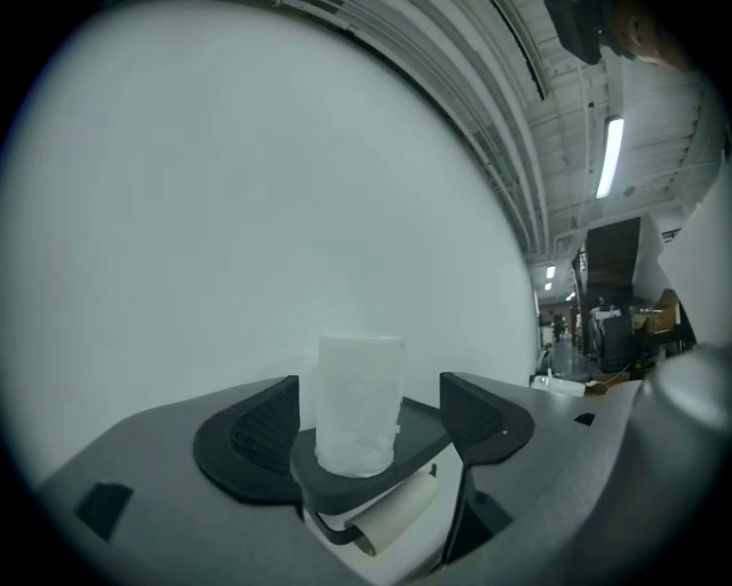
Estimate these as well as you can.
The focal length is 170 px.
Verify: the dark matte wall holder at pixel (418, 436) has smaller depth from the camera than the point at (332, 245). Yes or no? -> yes
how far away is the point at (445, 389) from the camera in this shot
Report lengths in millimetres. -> approx. 74 mm
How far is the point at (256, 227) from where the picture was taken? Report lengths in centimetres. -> approx. 14.5 cm
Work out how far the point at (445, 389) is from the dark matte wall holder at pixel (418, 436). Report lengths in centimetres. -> approx. 9.4 cm
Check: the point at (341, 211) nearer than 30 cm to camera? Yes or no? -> yes
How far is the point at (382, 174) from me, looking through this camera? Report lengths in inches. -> approx. 10.9 in
